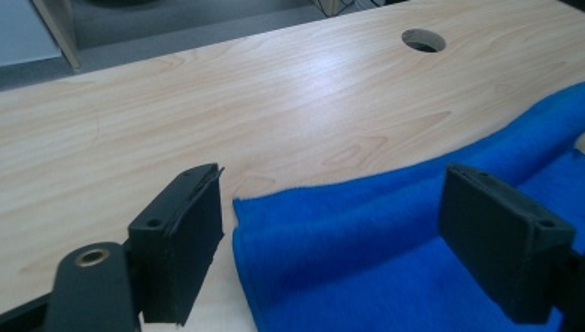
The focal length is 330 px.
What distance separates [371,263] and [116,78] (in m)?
0.270

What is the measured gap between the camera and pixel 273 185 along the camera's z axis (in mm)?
229

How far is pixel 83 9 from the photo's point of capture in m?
1.518

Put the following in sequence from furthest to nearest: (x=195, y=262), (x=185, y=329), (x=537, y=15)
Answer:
(x=537, y=15) > (x=185, y=329) > (x=195, y=262)

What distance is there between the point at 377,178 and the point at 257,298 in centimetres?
11.5

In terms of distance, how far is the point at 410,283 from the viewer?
18.4cm

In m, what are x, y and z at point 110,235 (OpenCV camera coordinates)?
(-0.112, 0.043, 0.201)

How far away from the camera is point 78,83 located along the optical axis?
0.956 ft

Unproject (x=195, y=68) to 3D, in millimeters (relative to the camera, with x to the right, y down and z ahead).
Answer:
(-93, -93, 312)

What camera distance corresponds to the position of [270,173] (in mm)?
235

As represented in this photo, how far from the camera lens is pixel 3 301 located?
6.89 inches

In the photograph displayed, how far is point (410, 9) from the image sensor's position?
407 millimetres

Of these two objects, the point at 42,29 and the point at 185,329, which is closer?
the point at 185,329

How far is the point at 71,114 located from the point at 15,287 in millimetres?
142

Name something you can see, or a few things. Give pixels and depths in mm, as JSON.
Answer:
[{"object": "blue cloth", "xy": [368, 239], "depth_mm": 184}]

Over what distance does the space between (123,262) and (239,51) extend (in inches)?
11.89

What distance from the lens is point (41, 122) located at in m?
0.259
